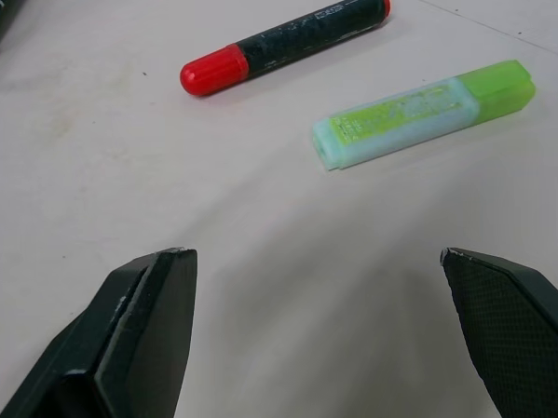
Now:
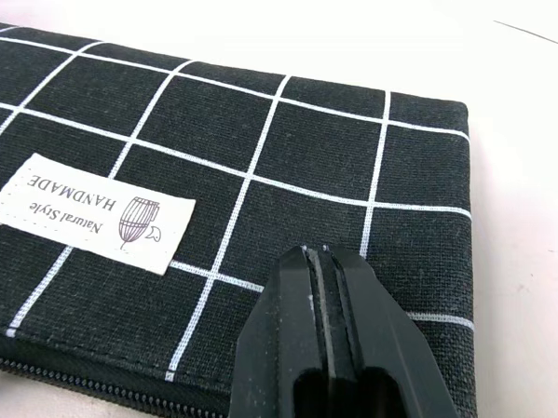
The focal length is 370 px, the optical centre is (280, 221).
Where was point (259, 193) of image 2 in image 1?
out of view
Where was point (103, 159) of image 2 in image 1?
out of view
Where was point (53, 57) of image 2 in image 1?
out of view
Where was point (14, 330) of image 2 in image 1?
out of view
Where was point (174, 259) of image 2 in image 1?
out of view
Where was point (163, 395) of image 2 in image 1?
out of view
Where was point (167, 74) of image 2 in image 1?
out of view
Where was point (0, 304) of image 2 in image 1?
out of view
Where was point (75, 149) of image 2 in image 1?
out of view
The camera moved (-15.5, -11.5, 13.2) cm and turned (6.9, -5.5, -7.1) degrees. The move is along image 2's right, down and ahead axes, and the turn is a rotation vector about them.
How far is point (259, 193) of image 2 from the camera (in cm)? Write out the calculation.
In image 1: out of view, so can't triangulate
Depth by eye ≈ 11.3 cm
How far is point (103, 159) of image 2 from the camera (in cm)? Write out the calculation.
In image 1: out of view, so can't triangulate
Depth by eye ≈ 11.5 cm
